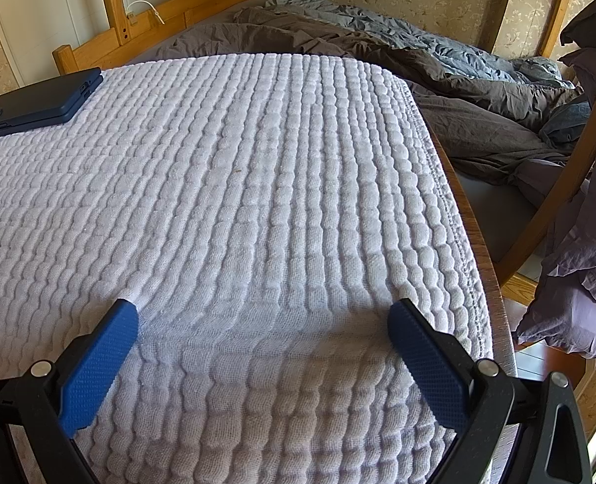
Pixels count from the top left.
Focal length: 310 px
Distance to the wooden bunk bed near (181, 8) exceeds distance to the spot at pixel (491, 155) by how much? About 0.333 metres.
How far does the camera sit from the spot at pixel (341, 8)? Its depth is about 1.297 metres.
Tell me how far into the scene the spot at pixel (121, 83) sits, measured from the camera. I'd estimate 0.191 metres.
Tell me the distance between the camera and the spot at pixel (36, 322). Roughly 0.095 metres.
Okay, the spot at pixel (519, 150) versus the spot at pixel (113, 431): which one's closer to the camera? The nearer one is the spot at pixel (113, 431).
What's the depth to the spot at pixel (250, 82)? 0.193 metres or so.
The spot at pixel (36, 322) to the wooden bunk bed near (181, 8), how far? Around 1.567 metres, point to point.
